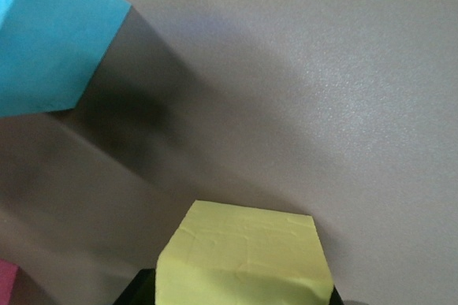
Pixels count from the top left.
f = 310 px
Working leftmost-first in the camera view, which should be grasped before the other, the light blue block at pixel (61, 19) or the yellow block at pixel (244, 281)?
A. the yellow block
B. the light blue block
B. the light blue block
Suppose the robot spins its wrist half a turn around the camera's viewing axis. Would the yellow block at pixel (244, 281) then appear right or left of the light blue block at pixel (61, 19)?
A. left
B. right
A. left
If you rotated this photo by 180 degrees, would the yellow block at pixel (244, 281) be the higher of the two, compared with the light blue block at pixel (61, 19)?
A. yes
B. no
A. yes
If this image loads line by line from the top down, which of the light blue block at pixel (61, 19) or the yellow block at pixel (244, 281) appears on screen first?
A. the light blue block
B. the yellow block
A. the light blue block
